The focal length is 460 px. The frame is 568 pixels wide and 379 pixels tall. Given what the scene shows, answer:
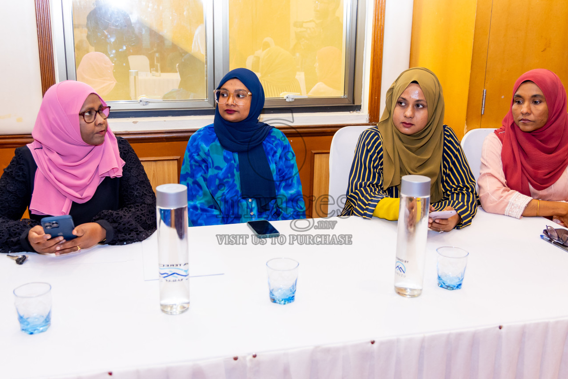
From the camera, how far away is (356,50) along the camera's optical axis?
2.95 metres

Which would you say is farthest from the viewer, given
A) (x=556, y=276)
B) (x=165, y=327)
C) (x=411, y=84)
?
(x=411, y=84)

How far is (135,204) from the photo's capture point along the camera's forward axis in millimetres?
1589

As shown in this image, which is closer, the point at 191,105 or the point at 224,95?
the point at 224,95

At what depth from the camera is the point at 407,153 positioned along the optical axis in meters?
1.77

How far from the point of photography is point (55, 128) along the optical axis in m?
1.53

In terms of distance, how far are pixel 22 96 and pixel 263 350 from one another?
224 centimetres

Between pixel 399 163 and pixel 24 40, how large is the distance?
2.06 metres

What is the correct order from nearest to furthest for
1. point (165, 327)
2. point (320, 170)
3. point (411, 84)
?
point (165, 327) → point (411, 84) → point (320, 170)

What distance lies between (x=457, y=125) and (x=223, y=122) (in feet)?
4.68

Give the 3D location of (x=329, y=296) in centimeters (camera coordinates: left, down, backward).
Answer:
(-11, 25, -107)

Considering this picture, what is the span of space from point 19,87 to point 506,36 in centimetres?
264

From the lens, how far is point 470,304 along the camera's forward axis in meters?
1.04

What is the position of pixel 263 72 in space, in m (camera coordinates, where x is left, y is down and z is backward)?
(0.13, -0.73, -2.82)

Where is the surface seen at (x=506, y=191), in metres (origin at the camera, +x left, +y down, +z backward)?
(-0.85, 0.01, -1.74)

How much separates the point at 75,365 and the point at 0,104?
6.94 feet

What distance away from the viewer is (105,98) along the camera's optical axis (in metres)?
2.65

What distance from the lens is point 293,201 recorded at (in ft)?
6.30

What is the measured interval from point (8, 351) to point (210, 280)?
0.44 m

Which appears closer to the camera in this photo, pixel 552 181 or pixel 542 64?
pixel 552 181

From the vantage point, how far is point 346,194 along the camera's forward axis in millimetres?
1951

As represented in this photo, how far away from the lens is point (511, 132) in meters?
2.02
